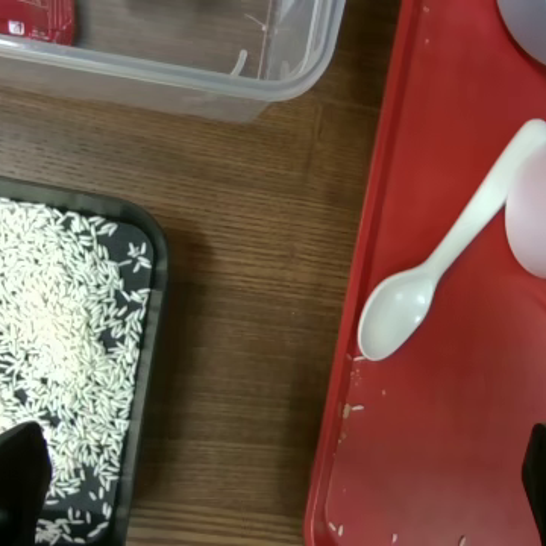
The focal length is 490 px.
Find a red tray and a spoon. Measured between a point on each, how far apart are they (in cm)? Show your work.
Red tray: at (490, 373), depth ≈ 28.3 cm
Spoon: at (399, 302), depth ≈ 26.2 cm
Difference across the image ≈ 7.1 cm
Depth difference = 28.3 − 26.2 = 2.1 cm
Distance = √(difference across the image² + depth difference²) = √(7.1² + 2.1²) = 7.4 cm
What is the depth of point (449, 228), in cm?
27.0
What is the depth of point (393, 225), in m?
0.26
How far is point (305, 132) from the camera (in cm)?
25.4
